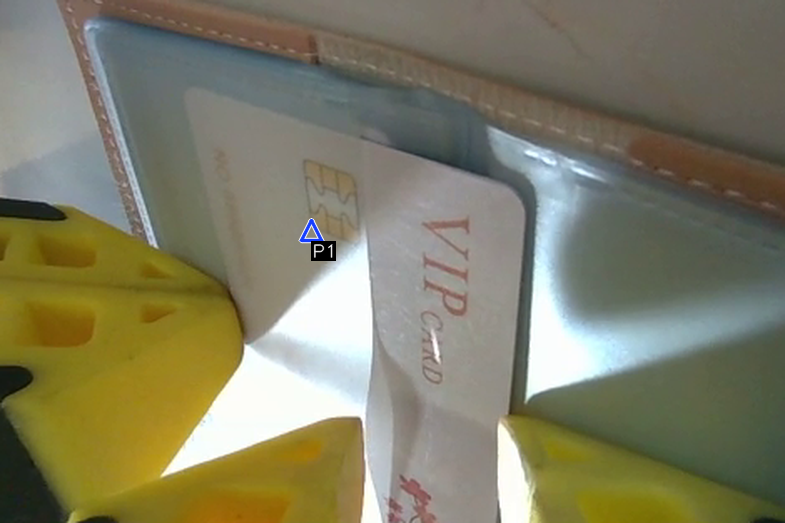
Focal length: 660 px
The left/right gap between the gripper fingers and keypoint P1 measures 0.018m left.
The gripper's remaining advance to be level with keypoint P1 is 0.016m.
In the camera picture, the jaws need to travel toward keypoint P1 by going up.
